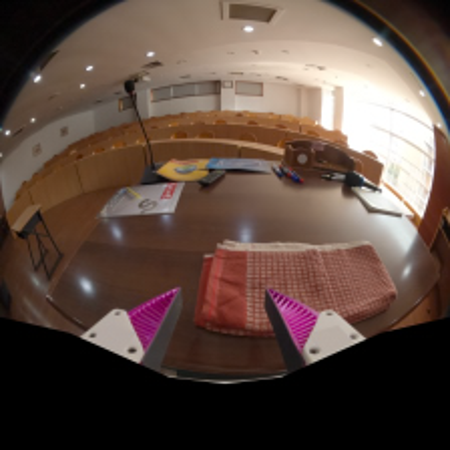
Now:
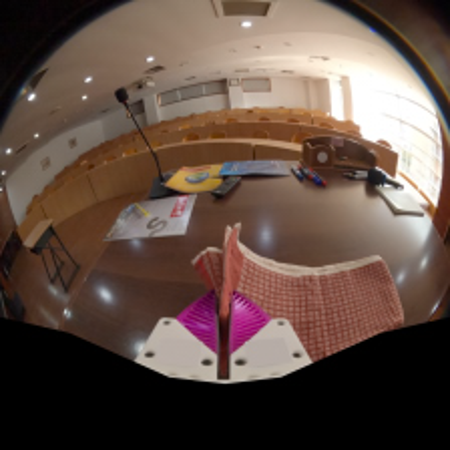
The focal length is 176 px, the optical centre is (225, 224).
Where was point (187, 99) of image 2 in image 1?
[179, 97]
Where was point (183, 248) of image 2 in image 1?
[172, 223]
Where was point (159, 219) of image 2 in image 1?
[150, 201]
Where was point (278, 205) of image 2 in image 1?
[257, 195]
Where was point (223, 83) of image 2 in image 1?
[217, 84]
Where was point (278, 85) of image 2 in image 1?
[270, 90]
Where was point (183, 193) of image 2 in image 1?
[172, 181]
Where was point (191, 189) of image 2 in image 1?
[180, 178]
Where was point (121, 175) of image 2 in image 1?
[108, 167]
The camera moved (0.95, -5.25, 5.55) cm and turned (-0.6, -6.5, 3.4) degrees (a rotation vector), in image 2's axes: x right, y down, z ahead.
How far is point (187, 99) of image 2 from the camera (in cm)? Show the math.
Match in image 1: (179, 97)
Lens distortion: too large to triangulate
Estimated depth ≈ 580.2 cm
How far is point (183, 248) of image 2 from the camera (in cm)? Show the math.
Match in image 1: (172, 223)
Lens distortion: small
Without the rotation = (172, 223) rotated by (0.6, 6.5, -3.4) degrees = (193, 224)
Parallax in y = 224 - 248 = -24 px
Pixels from centre = 224 - 224 = 0 px
Depth = (focal length · move down - pixels from centre · move ahead) / parallax = (176 · (-5.25) - 0 · 5.55) / (-24) = (-924 - 0) / (-24) = -924 / (-24) = 38.5 cm
